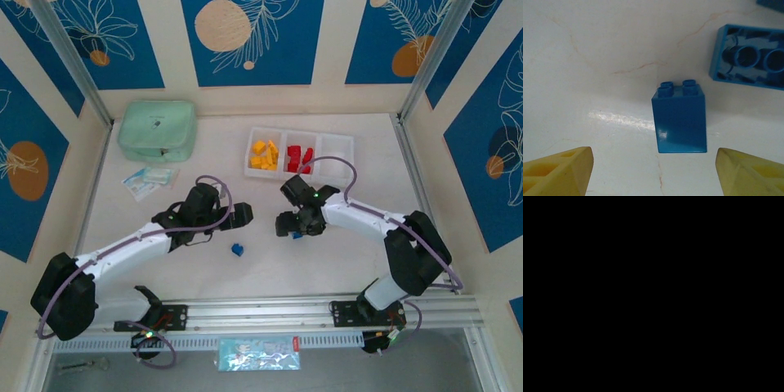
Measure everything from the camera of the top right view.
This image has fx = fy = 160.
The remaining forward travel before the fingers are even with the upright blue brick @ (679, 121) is 12 mm.
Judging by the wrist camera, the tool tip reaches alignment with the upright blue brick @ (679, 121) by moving up.
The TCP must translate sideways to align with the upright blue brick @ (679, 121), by 15 mm right.
